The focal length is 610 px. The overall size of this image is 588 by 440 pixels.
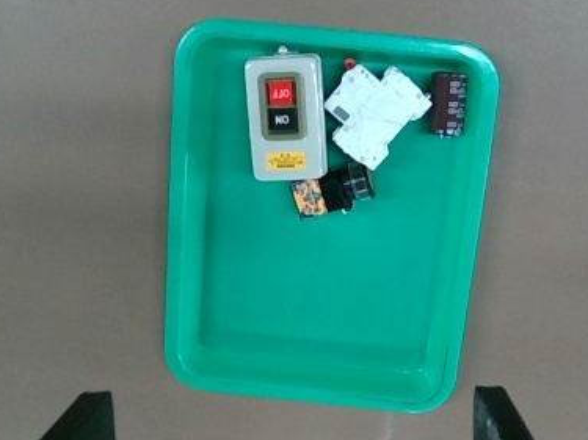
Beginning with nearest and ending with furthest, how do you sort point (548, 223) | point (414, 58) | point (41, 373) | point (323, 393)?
point (414, 58), point (548, 223), point (323, 393), point (41, 373)

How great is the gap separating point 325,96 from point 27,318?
36.1 cm

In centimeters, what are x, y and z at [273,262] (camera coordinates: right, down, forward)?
(-1.8, 3.8, 56.3)

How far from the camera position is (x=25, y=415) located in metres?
0.64

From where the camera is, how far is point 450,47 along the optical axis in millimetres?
465

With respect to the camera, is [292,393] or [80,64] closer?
[80,64]

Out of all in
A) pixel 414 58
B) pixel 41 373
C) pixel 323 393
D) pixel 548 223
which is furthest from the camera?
pixel 41 373

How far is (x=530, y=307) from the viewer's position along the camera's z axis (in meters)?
0.55

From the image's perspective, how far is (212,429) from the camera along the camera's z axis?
0.62 m

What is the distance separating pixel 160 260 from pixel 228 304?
7.5 centimetres

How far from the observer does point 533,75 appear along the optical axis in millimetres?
489

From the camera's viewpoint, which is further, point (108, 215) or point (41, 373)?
point (41, 373)

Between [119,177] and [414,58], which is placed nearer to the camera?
[414,58]

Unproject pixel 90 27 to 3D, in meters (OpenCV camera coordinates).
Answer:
(-0.174, -0.165, 0.519)

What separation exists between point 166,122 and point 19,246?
0.619 ft

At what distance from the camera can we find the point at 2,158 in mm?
564

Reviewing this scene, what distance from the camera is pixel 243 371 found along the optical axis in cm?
58.2

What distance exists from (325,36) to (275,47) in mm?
45

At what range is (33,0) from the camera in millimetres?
518

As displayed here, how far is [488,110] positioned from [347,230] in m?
0.16

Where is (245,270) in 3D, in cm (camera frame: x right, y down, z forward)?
(-4.4, 4.5, 56.8)

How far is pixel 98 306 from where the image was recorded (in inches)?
23.54

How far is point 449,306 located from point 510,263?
6.8 centimetres
